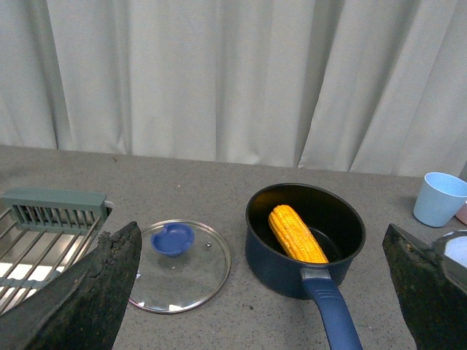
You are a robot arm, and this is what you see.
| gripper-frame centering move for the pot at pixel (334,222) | Right by 155 millimetres and down by 230 millimetres |
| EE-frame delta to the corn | Right by 80 millimetres, down by 217 millimetres and forward by 242 millimetres |
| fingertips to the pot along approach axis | 295 millimetres |
